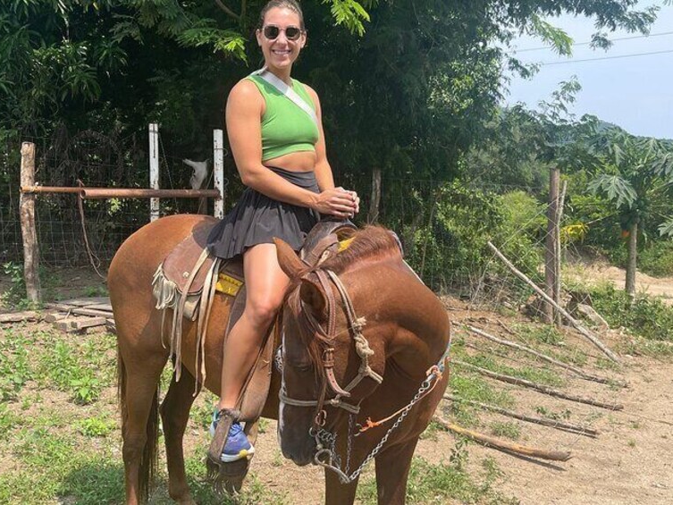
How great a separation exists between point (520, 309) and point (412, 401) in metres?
6.65

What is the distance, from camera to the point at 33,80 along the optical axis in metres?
8.16

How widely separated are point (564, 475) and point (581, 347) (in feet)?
11.5

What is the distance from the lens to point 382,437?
2224 millimetres

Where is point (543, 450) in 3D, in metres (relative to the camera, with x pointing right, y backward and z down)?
(1.47, -4.19, 1.40)

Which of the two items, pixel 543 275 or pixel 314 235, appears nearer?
pixel 314 235

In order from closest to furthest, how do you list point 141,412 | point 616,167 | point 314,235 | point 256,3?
point 314,235
point 141,412
point 256,3
point 616,167

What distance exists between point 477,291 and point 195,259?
5.78 metres

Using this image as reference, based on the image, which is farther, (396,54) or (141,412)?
(396,54)

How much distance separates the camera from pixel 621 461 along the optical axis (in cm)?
426

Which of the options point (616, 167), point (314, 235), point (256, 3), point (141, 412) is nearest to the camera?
point (314, 235)

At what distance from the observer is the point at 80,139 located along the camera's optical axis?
879cm

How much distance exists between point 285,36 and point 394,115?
6.64 meters

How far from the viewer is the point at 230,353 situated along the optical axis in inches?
94.2

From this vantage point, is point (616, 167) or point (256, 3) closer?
point (256, 3)

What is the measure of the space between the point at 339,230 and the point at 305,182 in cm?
33

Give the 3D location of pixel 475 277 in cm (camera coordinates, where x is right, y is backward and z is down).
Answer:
(203, -871, 37)

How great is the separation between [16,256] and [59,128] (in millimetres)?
2018

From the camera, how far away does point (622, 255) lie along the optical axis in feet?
52.9

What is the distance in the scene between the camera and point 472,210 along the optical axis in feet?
29.3

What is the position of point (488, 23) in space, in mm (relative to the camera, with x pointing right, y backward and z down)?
(2205, -8616, -3319)

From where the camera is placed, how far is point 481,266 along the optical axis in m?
8.77

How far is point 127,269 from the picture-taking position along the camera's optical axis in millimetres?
3148
